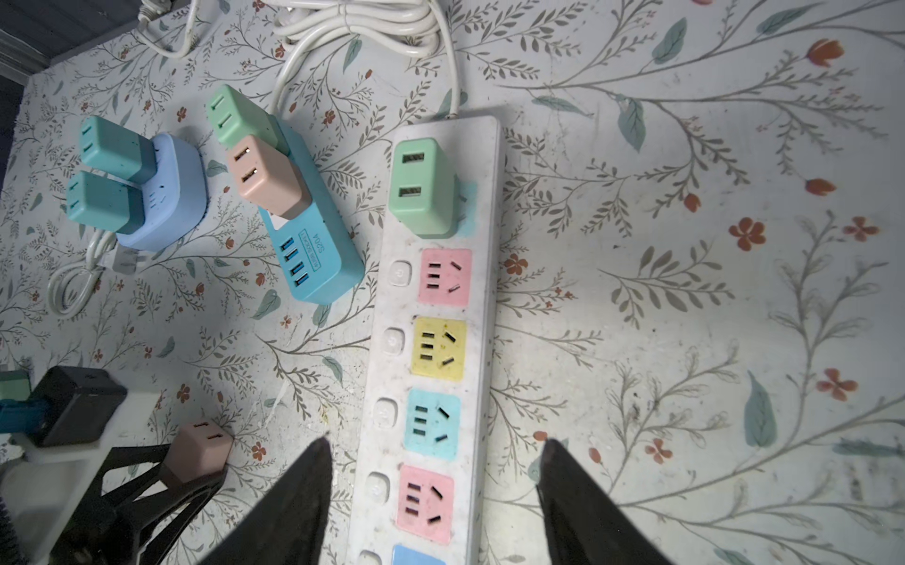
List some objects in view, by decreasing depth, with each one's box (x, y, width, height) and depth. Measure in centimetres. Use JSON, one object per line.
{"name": "blue power strip", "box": [117, 133, 90, 119], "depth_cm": 30.2}
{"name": "teal plug adapter", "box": [80, 116, 77, 68], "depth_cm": 28.4}
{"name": "teal plug adapter", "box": [66, 171, 79, 63], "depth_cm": 27.9}
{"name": "blue power strip", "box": [259, 119, 105, 186], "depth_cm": 23.5}
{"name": "green plug adapter", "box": [206, 84, 83, 70], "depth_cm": 22.1}
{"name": "white power strip", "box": [345, 116, 157, 449], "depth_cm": 18.7}
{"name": "green plug adapter", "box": [388, 138, 70, 101], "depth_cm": 16.4}

